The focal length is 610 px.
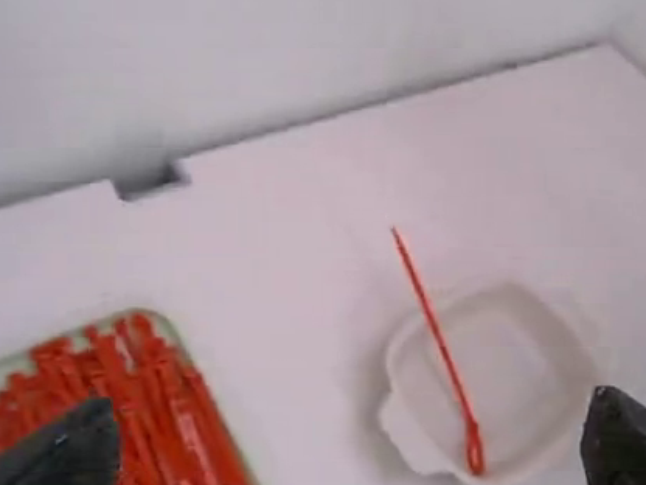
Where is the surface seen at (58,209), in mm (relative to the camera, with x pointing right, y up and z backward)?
(-220, 28, -513)

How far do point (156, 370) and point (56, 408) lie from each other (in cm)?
6.7

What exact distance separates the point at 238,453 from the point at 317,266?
0.180 meters

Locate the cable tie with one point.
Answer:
[438, 344]

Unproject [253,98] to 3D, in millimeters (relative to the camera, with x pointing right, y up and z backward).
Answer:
(-69, 144, -603)

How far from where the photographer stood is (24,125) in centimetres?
47.5

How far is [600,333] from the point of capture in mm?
594

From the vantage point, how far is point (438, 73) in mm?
762

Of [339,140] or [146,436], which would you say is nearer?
[146,436]

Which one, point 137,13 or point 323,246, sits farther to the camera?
point 323,246

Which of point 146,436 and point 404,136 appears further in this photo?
point 404,136

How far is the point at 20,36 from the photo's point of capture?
16.35 inches

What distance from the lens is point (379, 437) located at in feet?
1.557

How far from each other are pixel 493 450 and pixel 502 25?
531 millimetres

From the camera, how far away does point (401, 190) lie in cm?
63.6

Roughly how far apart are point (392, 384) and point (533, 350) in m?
0.172

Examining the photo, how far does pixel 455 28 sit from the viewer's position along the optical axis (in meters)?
0.706

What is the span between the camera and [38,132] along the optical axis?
48.8cm
